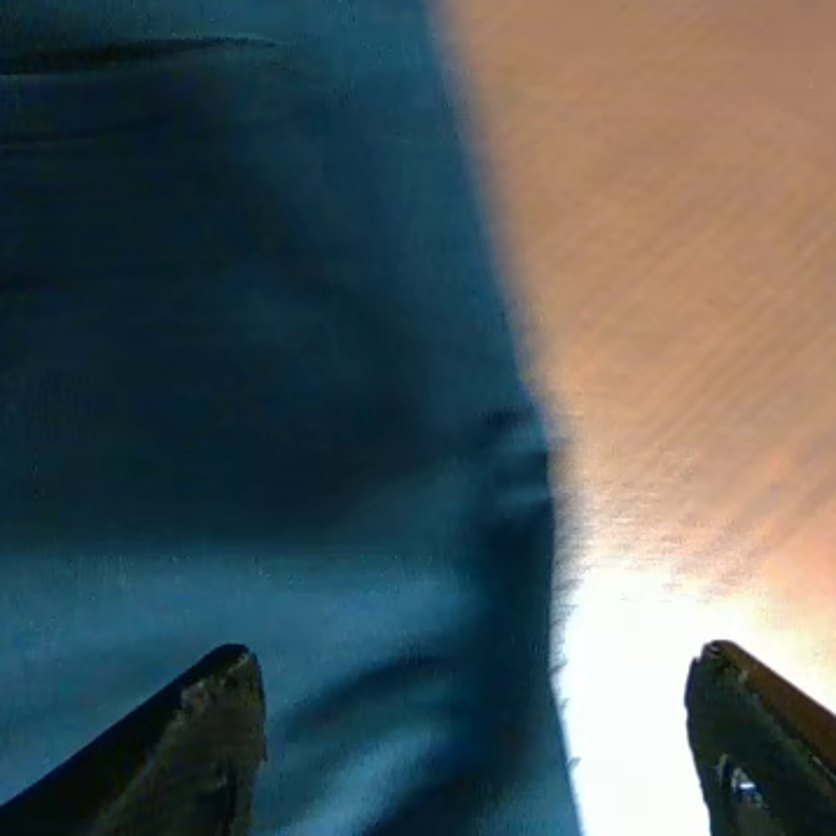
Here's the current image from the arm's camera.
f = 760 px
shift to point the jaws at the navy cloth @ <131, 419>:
7.2 centimeters left; 0.2 centimeters up
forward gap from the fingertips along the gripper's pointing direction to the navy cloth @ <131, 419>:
7.1 centimeters
